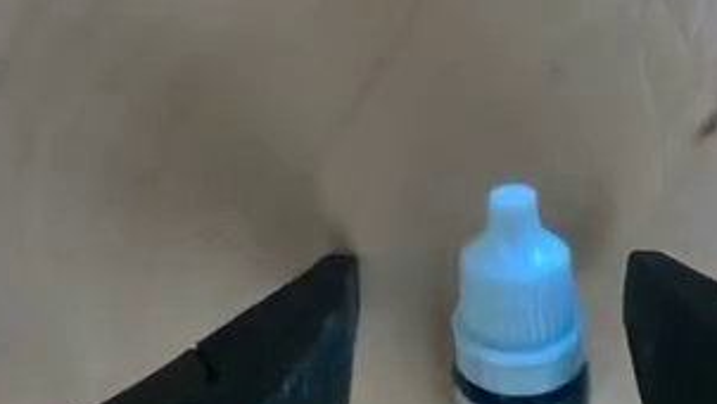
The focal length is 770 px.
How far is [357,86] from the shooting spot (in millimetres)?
93

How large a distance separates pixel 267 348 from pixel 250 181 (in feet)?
0.089

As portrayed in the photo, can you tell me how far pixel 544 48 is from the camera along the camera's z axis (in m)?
0.094

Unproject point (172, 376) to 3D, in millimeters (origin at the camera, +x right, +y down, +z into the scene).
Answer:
(-16, 15, 70)

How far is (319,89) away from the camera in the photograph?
93 mm

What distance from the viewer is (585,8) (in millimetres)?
93

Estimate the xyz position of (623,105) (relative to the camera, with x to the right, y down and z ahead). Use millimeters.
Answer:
(35, -13, 99)

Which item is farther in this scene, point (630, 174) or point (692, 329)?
point (630, 174)

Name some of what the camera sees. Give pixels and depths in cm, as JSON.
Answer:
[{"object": "tiny dark bottle", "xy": [521, 393], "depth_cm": 9.5}]

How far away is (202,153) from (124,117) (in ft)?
0.033

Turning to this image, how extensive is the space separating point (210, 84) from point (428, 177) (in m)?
0.030

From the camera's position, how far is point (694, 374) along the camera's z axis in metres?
0.081

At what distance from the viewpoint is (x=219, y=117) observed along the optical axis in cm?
9.3

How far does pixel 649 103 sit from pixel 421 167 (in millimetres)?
31

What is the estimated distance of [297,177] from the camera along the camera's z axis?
97mm

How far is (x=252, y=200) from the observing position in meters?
0.098
